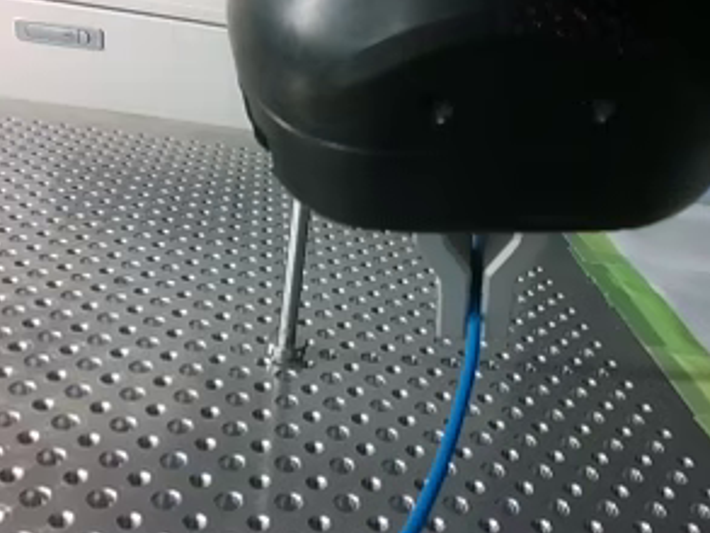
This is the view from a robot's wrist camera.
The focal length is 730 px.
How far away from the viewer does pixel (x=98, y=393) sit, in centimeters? The depth of pixel (x=98, y=393) is 29.6 cm.
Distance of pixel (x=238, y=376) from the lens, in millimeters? The range from the camera to pixel (x=238, y=376) is 325 mm.
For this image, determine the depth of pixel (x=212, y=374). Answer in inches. Pixel (x=212, y=374) has a depth from the camera of 12.6 in.
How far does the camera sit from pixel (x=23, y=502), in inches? From where the picture was taken, pixel (x=23, y=502) is about 9.4 in away.
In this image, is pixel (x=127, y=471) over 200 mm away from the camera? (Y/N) Y
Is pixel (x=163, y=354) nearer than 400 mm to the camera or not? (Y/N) Y
